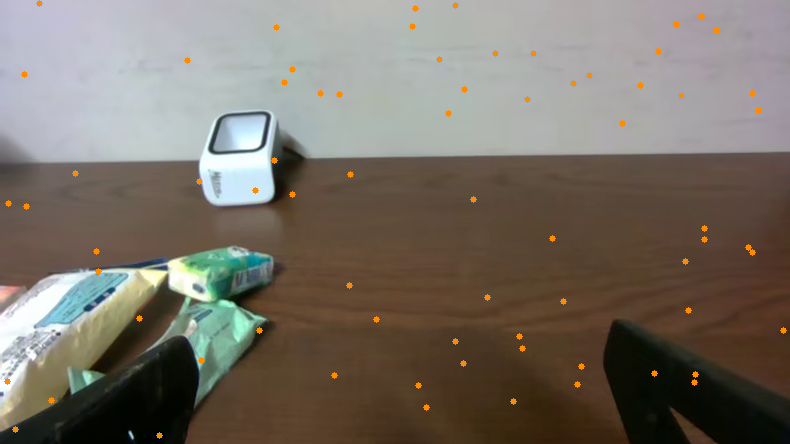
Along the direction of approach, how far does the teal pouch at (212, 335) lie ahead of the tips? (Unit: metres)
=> 0.148 metres
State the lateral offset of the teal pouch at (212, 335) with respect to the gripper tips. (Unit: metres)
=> 0.127 metres left
